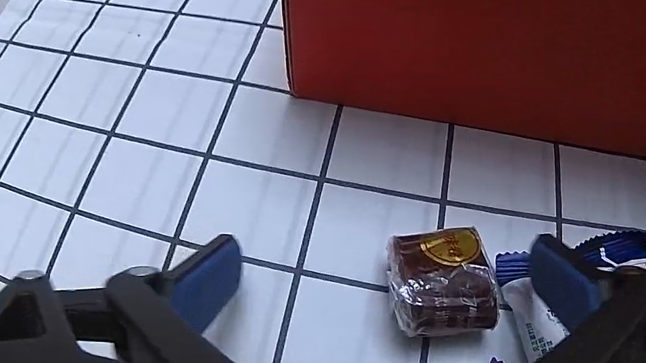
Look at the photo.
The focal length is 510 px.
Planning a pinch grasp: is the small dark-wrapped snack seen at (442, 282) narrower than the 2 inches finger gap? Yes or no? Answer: yes
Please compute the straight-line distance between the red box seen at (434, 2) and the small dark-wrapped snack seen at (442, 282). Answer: 3.4 inches
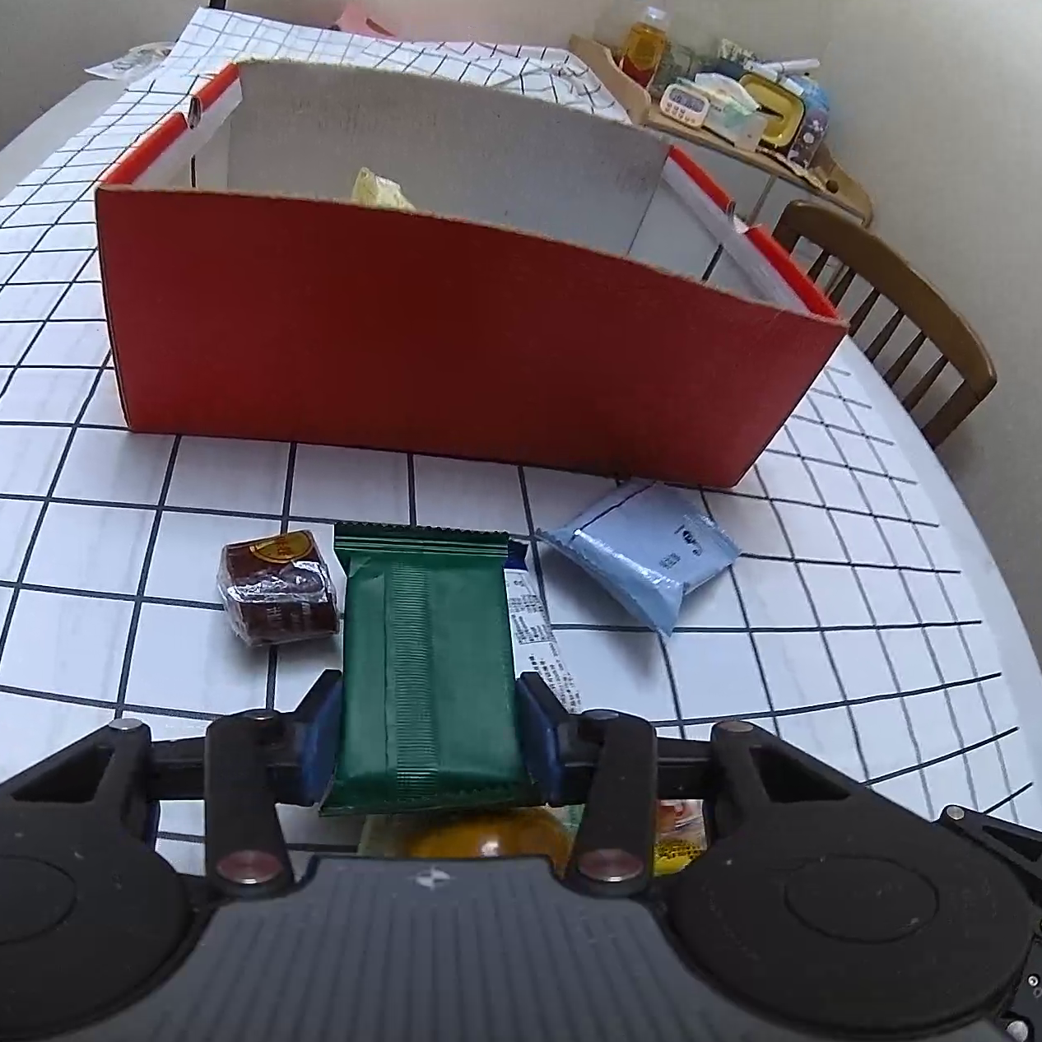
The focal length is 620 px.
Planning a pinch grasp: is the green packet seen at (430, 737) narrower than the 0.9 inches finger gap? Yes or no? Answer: no
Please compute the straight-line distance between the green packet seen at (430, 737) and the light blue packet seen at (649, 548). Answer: 4.9 inches
